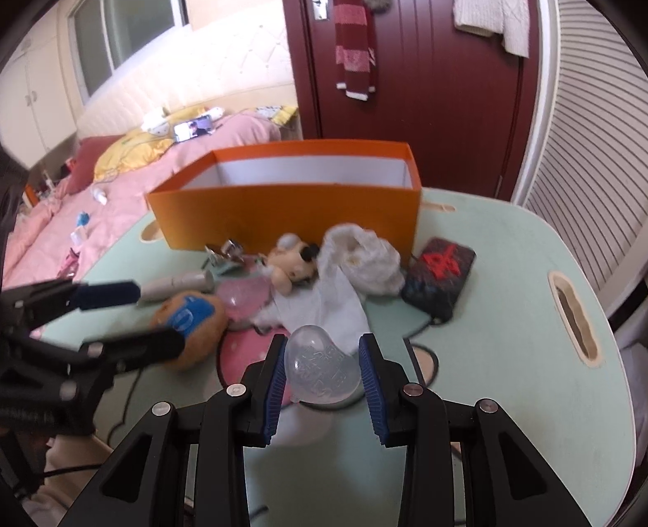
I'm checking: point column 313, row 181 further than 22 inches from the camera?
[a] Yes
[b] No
[b] No
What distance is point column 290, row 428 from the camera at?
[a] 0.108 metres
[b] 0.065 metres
[a] 0.108 metres
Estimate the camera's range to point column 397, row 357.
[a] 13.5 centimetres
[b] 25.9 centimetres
[a] 13.5 centimetres
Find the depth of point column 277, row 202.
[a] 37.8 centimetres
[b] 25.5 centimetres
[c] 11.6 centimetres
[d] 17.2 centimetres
[d] 17.2 centimetres
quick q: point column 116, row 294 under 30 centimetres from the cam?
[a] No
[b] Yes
[b] Yes
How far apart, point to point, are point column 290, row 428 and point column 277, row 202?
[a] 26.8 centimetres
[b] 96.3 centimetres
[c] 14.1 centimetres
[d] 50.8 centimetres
[c] 14.1 centimetres
